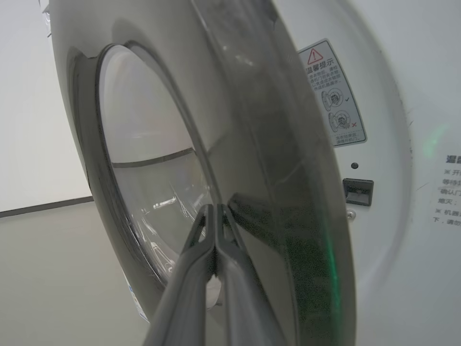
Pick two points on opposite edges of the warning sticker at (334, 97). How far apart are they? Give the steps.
Physical size ~ 8.7 cm
Opposite edges: (313, 44), (352, 143)
Size in pixels = sqrt((352 - 313)**2 + (143 - 44)**2) = 106 px
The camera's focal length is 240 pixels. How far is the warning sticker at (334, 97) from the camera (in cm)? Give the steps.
Depth = focal length * physical size / size in pixels = 240 * 8.7 / 106 = 19.7 cm
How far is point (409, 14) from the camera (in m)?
0.14
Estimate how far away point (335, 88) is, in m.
0.19
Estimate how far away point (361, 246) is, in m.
0.23
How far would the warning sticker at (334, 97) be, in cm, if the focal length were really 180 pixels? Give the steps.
Depth = focal length * physical size / size in pixels = 180 * 8.7 / 106 = 14.8 cm
